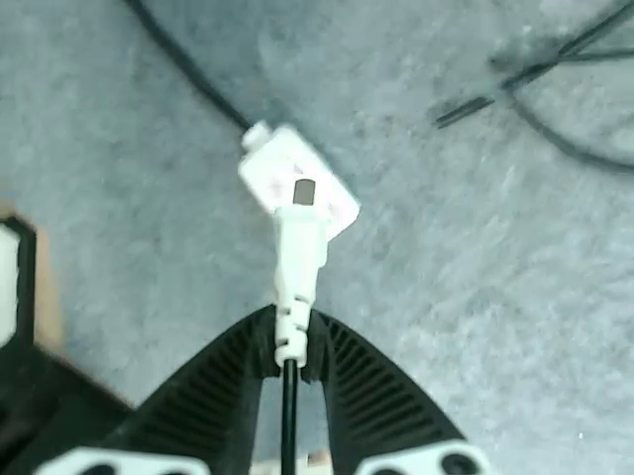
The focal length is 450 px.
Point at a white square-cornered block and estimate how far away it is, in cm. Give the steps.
Position in the image: (278, 158)
Endpoints: (262, 207), (322, 158)
Apparent size = √((322 − 262)² + (207 − 158)²) = 77 px
Physical size ≈ 3.2 cm
Depth = focal length × physical size / apparent size = 450 × 3.2 / 77 = 18.7 cm
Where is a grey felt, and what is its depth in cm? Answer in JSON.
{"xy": [482, 264], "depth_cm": 20.9}
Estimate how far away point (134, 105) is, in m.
0.190
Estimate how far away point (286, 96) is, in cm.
19.0
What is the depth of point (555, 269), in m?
0.210
